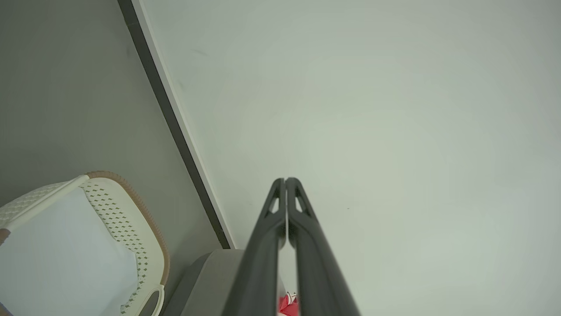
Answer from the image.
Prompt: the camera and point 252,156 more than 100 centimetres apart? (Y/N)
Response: N

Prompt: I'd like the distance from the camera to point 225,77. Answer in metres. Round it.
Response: The depth is 0.64 metres.

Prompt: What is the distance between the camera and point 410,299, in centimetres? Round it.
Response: The camera is 110 centimetres from point 410,299.

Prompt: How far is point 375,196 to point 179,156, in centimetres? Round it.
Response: Straight line: 74 centimetres.

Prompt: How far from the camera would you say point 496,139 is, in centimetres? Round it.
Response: I'd say 63 centimetres.

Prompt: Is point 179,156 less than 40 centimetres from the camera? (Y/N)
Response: N

